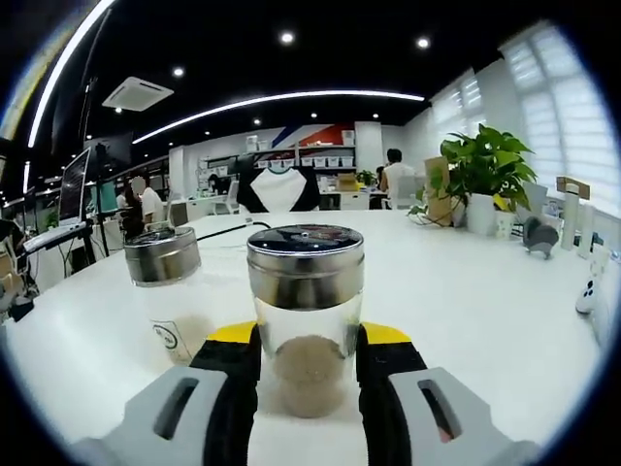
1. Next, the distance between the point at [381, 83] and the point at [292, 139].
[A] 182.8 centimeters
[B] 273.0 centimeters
[B] 273.0 centimeters
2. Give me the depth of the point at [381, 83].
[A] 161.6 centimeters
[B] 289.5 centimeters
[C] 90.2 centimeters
[B] 289.5 centimeters
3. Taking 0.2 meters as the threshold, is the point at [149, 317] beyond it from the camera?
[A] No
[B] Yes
[A] No
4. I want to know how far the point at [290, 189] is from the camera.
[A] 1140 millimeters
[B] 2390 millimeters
[A] 1140 millimeters
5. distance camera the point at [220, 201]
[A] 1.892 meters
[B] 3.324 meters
[B] 3.324 meters
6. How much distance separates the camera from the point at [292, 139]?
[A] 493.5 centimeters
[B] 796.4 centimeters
[A] 493.5 centimeters
